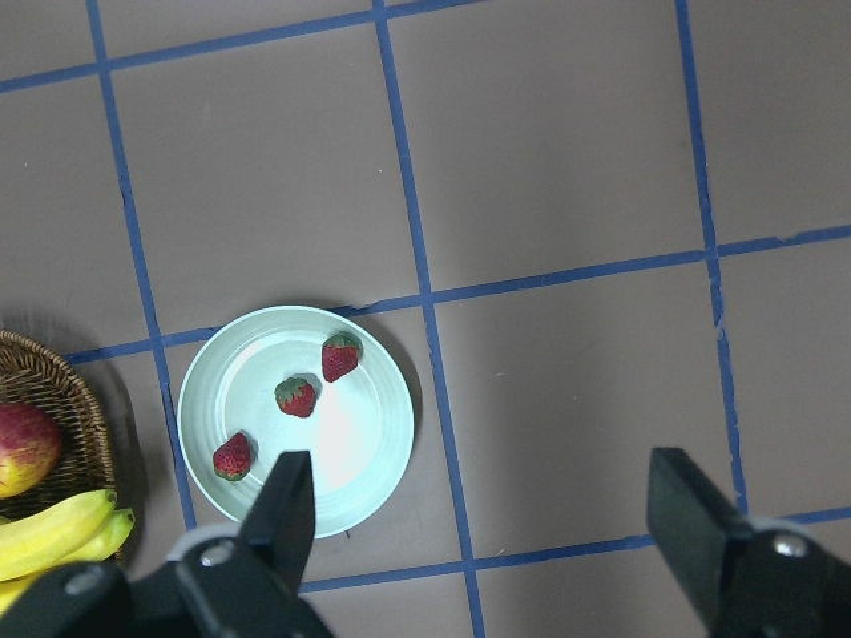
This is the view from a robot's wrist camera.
**Question:** Camera directions only: what left/right, up/down and forward/back move takes the strawberry at column 294, row 392 to the plate at column 355, row 435? In inches, please. No need to be exact. Use signs: + is right and down and forward.
**Answer:** [+2, +2, +1]

**Question:** Does the strawberry at column 294, row 392 have a width above 3 inches?
**Answer:** No

